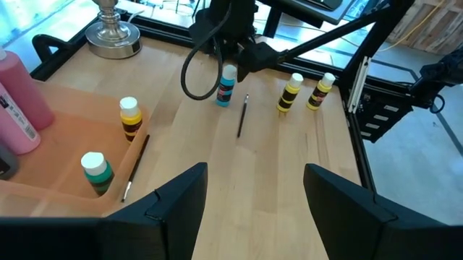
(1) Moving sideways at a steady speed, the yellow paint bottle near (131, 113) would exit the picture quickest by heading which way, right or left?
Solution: left
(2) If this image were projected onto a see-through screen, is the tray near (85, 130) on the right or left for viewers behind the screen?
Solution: right
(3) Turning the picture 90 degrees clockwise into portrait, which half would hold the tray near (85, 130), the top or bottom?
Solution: top
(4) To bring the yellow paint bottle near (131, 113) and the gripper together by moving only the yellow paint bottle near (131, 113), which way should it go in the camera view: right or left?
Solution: right
